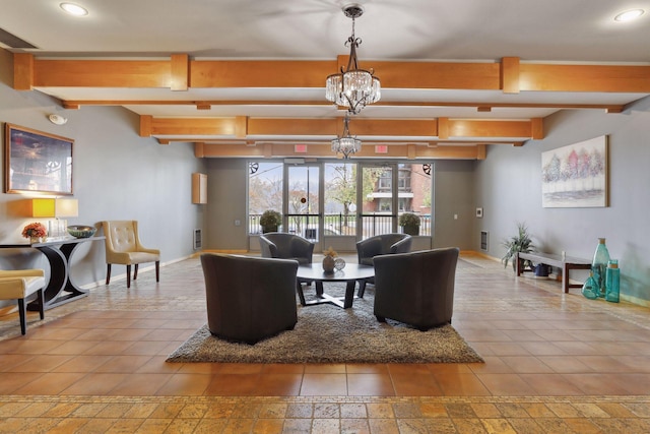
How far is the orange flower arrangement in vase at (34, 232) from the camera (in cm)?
368.0
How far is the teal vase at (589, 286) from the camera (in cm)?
464.8
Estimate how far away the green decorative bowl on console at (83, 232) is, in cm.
441.4
